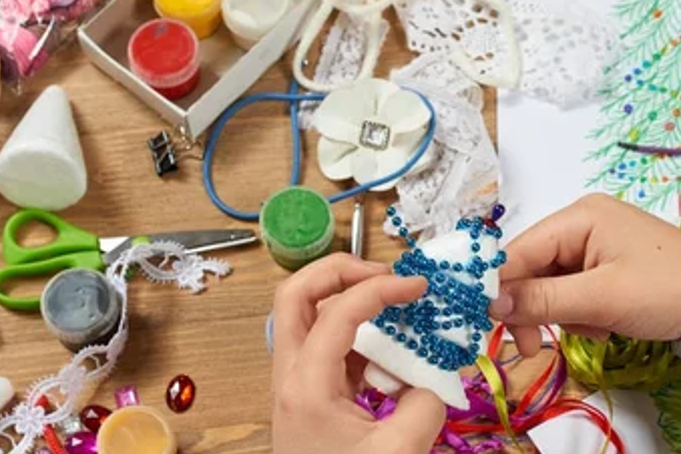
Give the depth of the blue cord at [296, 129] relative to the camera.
849 mm

